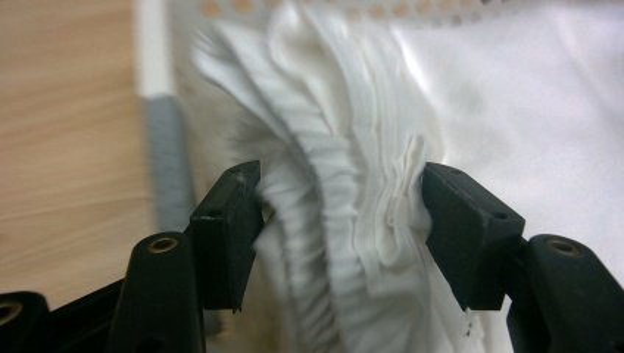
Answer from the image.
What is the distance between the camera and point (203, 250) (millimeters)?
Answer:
72mm
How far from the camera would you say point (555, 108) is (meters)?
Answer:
0.178m
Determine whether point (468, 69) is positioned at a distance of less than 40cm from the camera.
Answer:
yep
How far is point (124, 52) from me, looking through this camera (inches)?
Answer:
8.8in
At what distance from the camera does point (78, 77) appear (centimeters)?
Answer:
21.1cm
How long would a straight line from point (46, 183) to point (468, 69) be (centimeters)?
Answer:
24.6cm
